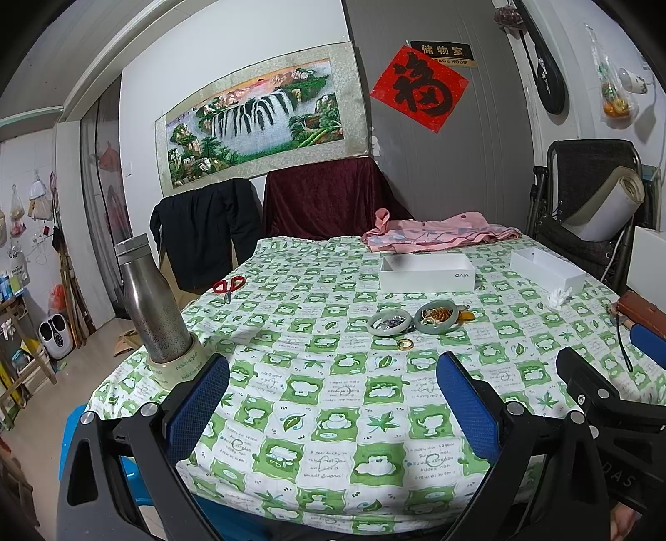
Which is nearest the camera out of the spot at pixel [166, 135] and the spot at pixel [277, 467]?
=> the spot at pixel [277, 467]
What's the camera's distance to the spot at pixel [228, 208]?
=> 40.6 inches
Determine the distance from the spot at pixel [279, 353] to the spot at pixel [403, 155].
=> 37.5 inches
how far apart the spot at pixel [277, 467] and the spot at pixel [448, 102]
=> 49.0 inches
